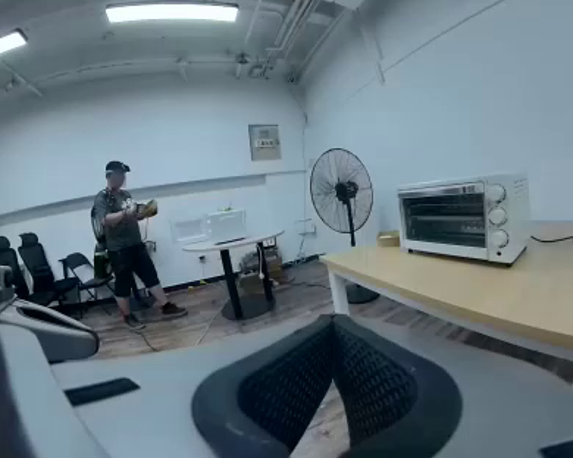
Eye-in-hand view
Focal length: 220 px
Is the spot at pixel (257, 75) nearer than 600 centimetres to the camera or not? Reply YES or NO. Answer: YES
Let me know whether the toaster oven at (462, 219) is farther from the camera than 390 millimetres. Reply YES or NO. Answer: YES
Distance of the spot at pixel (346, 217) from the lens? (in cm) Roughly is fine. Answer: 204 centimetres
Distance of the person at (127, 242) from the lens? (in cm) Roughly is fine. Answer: 206 centimetres
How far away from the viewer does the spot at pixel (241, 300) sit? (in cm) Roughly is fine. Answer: 248 centimetres
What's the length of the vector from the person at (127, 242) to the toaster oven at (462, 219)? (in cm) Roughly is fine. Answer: 261 centimetres
